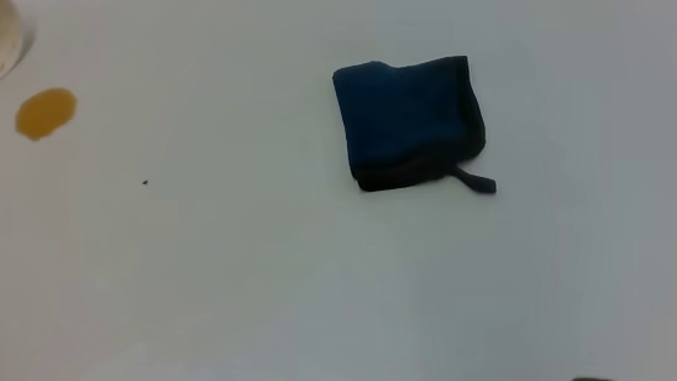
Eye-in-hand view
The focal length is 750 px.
The stain near <45, 113> measures 2 inches across.
Measured from the camera, the stain near <45, 113> is 25 inches away.
The camera is separated from the rag near <407, 120> by 23 inches.
The rag near <407, 120> lies at a distance from the stain near <45, 113> of about 12 inches.
